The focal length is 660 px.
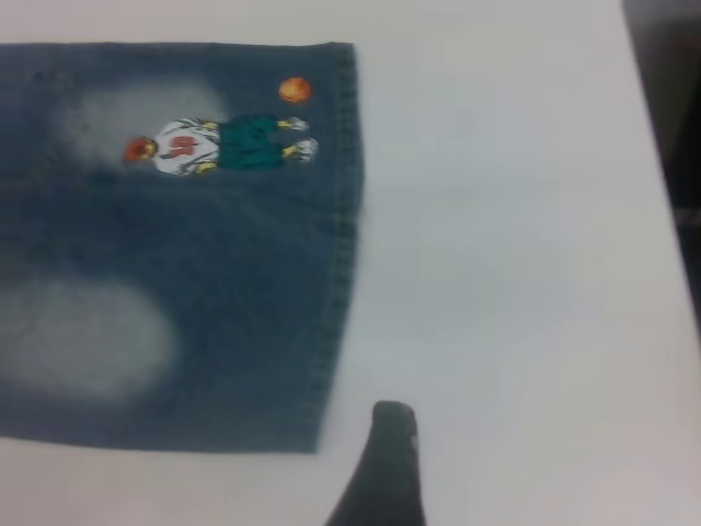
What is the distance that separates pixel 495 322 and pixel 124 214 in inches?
12.25

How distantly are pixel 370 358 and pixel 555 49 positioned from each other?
338 mm

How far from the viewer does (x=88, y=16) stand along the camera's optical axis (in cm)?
68.4

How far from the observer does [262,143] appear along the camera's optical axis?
0.588m

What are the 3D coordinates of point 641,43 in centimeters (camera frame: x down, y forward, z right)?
(-29.6, 87.8, 38.7)

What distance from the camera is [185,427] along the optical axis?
0.477 meters

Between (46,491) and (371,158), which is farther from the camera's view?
(371,158)

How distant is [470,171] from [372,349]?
17.5 centimetres

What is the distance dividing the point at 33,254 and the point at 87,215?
5.2 cm

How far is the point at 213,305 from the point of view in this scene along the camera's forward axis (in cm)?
51.5

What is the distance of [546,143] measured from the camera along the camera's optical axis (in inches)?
22.11

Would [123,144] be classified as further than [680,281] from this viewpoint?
Yes

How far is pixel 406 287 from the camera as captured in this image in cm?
51.1

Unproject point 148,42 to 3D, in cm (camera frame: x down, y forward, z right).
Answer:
(-22.3, 65.8, -19.2)

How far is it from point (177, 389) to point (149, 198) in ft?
0.546

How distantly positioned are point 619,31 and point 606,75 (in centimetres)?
5.7

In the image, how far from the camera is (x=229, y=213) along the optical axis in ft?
1.777

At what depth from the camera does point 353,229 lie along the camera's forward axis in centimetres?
53.7

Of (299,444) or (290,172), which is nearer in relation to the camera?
(299,444)

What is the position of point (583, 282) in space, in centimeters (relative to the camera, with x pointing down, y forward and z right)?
(0.9, 50.0, 17.8)

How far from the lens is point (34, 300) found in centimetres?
53.2
